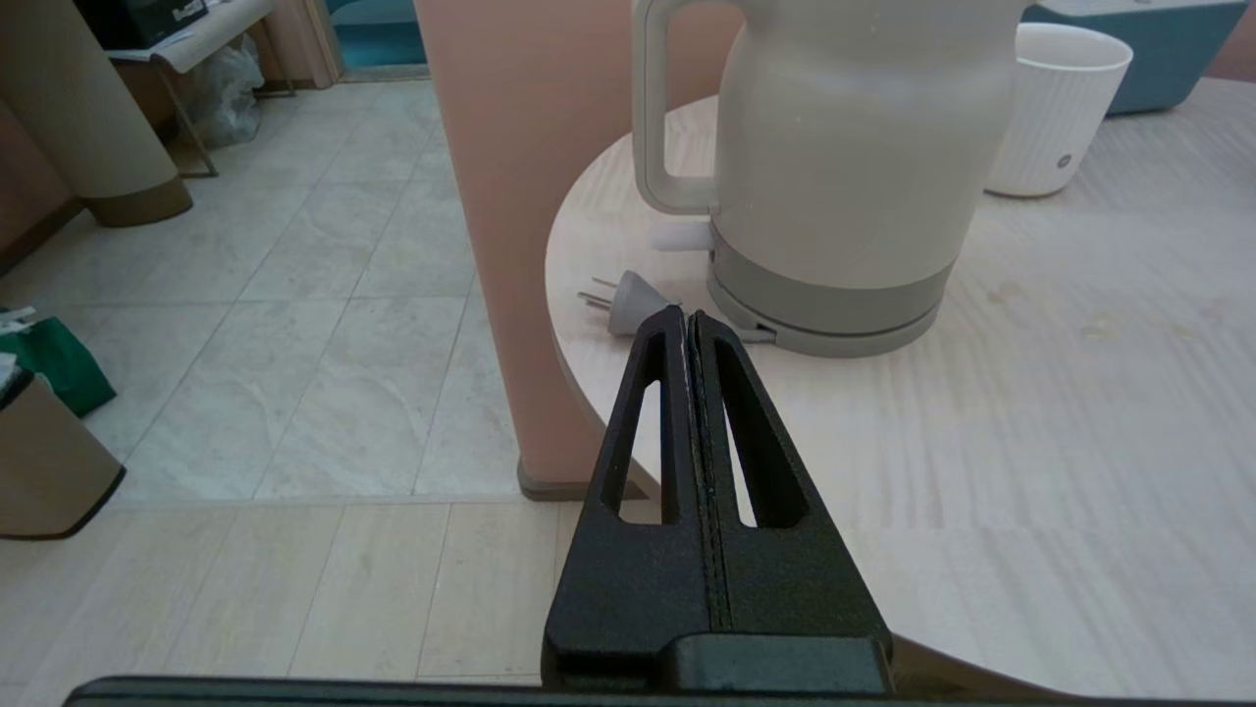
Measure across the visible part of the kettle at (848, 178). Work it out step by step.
Actual size ≈ 17.1 cm
Opposite edges: (637, 178), (985, 178)
Size in pixels = 985 - 637 = 348 px
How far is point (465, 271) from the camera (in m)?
1.724
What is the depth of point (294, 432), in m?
1.331
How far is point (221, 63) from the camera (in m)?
2.176
